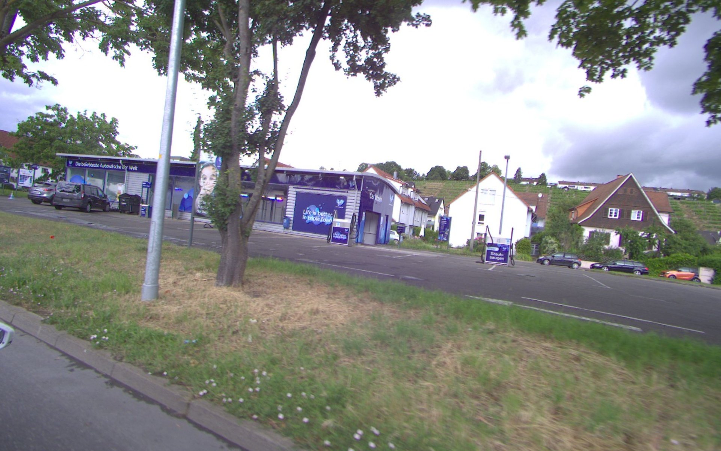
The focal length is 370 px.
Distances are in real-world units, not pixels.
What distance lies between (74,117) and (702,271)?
70977 mm

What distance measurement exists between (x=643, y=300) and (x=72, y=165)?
3959cm

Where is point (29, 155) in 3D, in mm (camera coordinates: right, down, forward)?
(-34942, -8148, 38905)

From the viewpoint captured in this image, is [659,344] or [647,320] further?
[647,320]

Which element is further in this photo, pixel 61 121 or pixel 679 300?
pixel 61 121

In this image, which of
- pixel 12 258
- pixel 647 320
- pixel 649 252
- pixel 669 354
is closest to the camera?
pixel 669 354

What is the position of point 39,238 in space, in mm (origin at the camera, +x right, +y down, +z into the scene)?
(-7455, 70, 8562)

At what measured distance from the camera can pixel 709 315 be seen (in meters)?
8.77

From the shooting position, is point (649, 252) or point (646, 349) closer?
point (646, 349)

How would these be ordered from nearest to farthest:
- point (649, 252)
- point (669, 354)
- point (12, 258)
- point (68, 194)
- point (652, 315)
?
point (669, 354) < point (12, 258) < point (652, 315) < point (68, 194) < point (649, 252)

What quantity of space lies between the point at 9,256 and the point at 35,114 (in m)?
45.7

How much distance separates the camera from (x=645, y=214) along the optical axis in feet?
138

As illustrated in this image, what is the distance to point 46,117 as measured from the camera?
38935mm

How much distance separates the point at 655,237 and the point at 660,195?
7.83 metres

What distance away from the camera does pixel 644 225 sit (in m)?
41.9

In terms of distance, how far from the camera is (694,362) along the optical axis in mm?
3992

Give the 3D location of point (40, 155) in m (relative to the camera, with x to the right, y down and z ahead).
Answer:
(-32.76, -7.87, 37.78)

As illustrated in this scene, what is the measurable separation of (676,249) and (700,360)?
44.5 m

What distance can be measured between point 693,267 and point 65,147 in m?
66.5

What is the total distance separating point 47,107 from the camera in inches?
1574

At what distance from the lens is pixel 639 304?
366 inches

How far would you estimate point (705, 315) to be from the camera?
8.82 meters

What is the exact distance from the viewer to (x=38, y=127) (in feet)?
137
